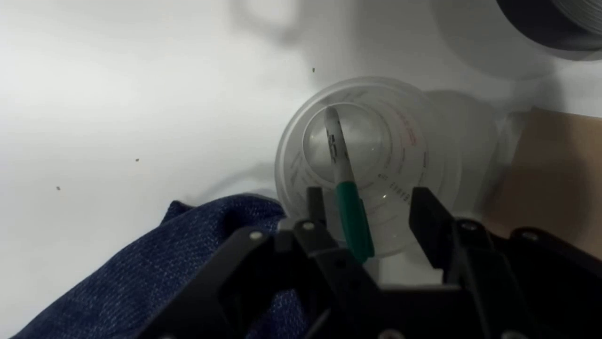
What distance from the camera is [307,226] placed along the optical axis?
0.12m

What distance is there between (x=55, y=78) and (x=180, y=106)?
0.313ft

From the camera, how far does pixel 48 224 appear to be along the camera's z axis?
0.29 metres

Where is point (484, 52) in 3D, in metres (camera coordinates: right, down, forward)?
(0.139, -0.091, 0.266)

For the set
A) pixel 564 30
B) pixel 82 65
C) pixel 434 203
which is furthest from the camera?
pixel 82 65

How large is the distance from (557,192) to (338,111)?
19.2 centimetres

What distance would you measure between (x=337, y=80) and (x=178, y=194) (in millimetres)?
158

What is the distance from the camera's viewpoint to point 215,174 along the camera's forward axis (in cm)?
27.9

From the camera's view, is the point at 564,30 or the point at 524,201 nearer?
the point at 564,30

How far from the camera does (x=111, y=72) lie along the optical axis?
0.862 feet

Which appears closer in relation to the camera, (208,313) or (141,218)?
(208,313)

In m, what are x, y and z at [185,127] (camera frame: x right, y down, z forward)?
(-0.093, -0.034, 0.272)

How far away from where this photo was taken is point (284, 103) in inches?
10.62

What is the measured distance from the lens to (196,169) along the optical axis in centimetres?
27.8

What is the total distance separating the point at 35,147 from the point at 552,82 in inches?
16.14

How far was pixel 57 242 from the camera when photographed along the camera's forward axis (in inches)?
11.39

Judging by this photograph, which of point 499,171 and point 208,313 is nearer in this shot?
point 208,313

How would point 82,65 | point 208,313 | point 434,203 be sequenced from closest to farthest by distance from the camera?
point 208,313
point 434,203
point 82,65

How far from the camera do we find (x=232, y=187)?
282 millimetres

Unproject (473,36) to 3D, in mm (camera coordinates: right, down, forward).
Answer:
(130, -102, 263)

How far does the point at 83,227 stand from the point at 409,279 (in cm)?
28.1

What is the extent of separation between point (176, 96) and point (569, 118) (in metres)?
0.31

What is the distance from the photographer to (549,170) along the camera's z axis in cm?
28.0
